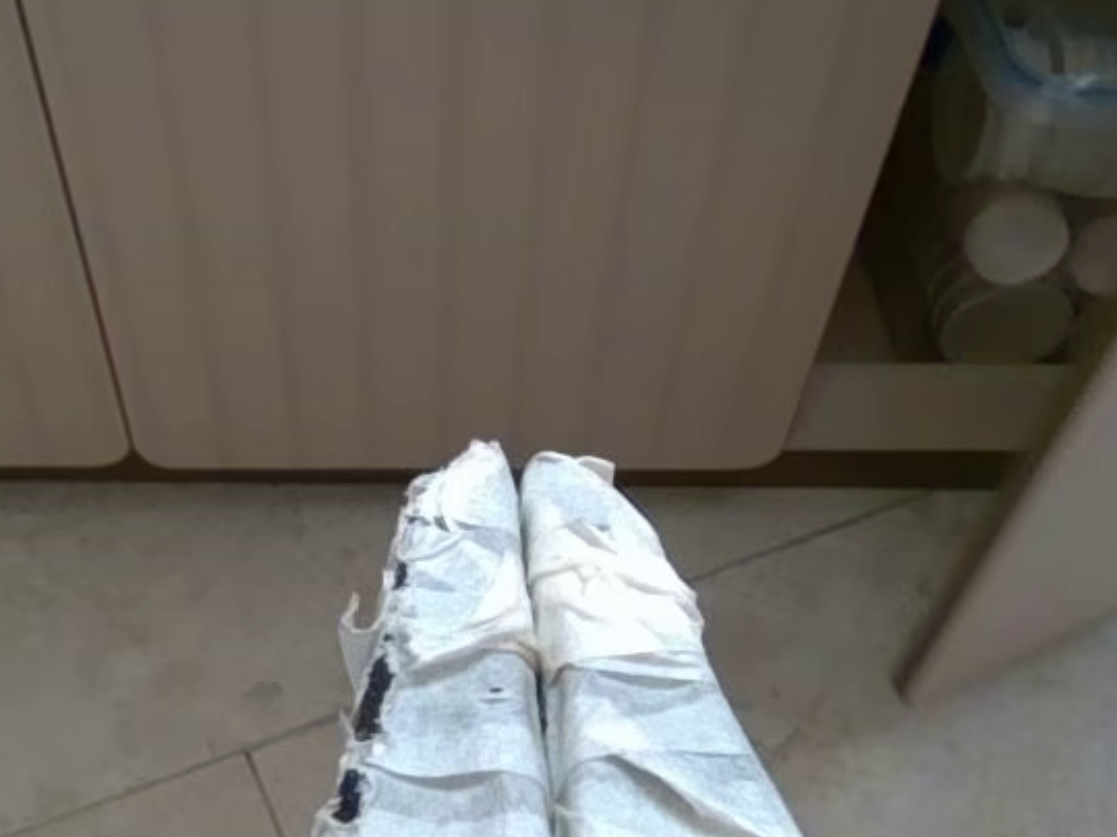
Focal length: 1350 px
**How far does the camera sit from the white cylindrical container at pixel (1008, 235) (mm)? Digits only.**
815

